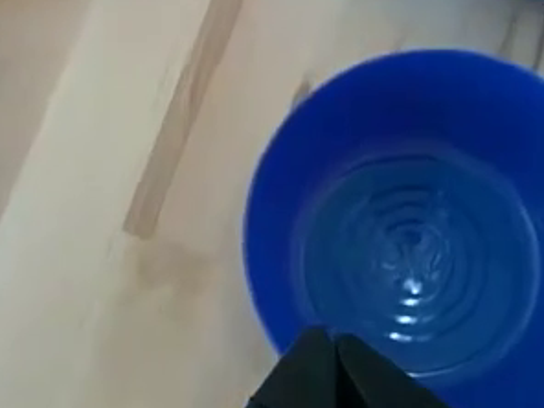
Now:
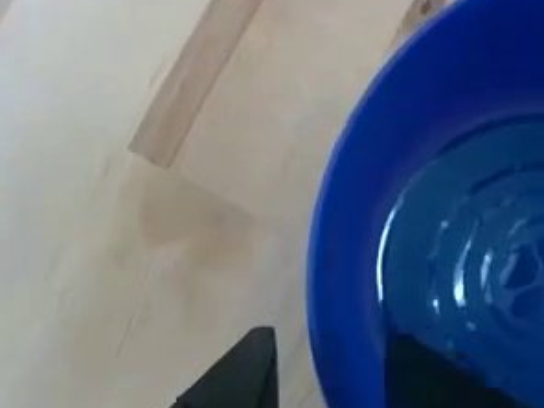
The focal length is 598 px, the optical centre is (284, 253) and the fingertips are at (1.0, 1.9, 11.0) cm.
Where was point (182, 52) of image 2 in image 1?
[150, 158]
